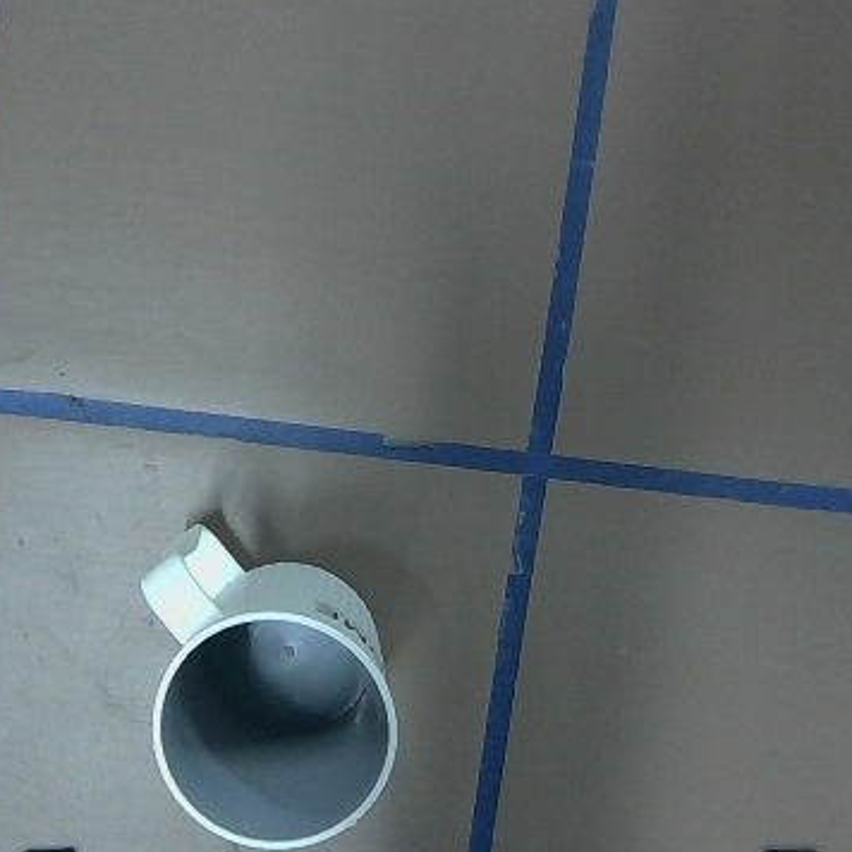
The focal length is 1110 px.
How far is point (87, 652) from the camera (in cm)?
47.4
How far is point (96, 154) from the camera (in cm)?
44.4
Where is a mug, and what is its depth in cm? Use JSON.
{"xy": [274, 707], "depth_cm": 47.5}
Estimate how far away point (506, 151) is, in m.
0.442
